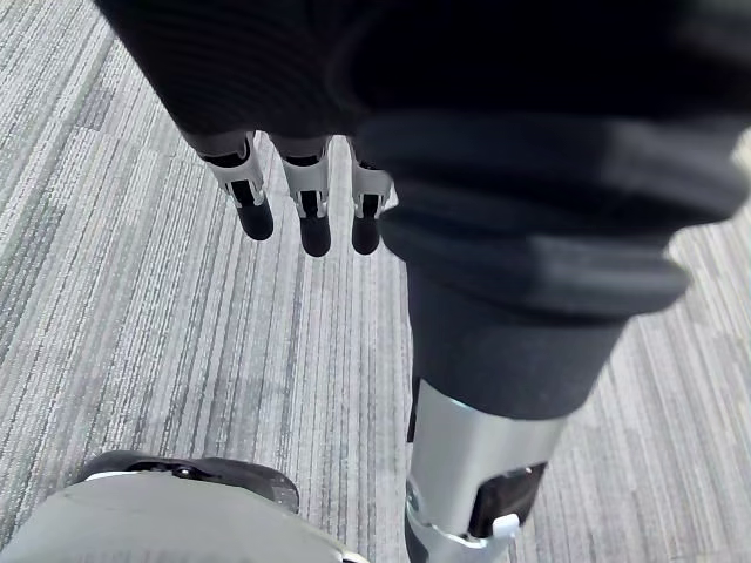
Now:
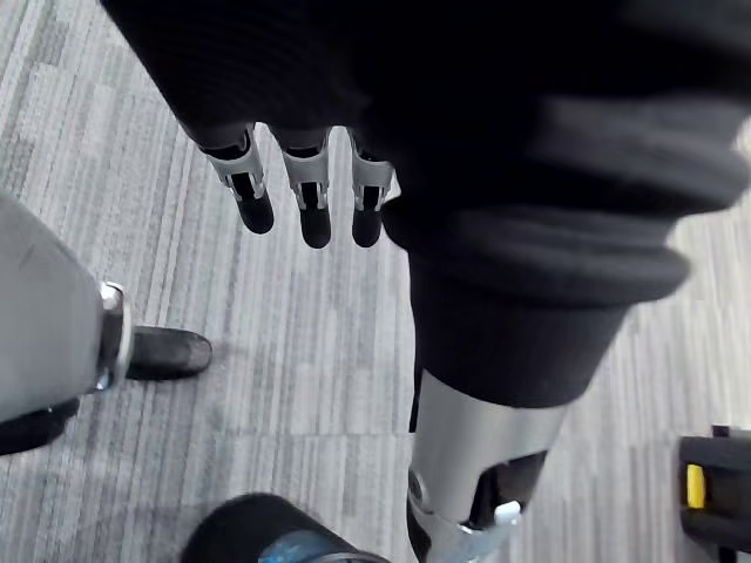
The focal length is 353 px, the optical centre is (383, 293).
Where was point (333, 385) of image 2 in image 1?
hidden
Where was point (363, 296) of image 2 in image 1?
hidden
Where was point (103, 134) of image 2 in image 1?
[146, 198]
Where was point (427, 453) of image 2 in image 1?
on the gripper
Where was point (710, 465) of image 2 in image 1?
out of view
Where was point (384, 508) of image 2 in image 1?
out of view
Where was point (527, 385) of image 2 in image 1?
on the gripper
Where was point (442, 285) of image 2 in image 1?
on the gripper
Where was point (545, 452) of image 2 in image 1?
on the gripper
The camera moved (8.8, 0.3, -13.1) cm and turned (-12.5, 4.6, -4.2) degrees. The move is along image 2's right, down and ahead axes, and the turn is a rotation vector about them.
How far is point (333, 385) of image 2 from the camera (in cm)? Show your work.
Same point in image 1: hidden, so can't triangulate
Estimated depth: about 57.8 cm
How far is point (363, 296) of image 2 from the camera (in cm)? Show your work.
Same point in image 1: hidden, so can't triangulate
Estimated depth: about 62.7 cm
